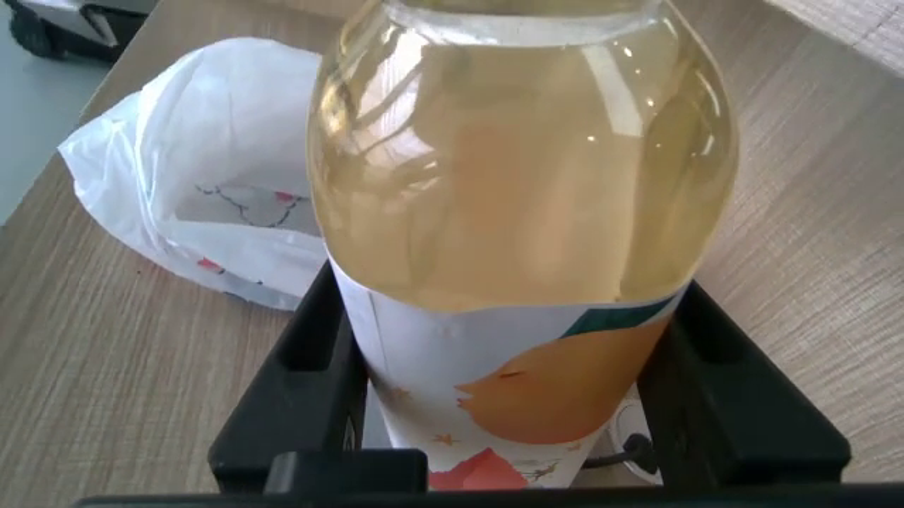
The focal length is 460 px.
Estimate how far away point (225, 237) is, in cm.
22.4
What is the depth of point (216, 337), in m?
0.26
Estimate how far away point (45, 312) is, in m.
0.23
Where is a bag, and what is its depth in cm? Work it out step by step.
Position in the image: (187, 160)
Edges: (187, 56), (195, 281)
Span in the image = √((195 - 187)² + (281 - 56)²) = 225 px
Physical span ≈ 13.0 cm
Depth = focal length × physical span / span in the image = 460 × 13.0 / 225 = 26.6 cm
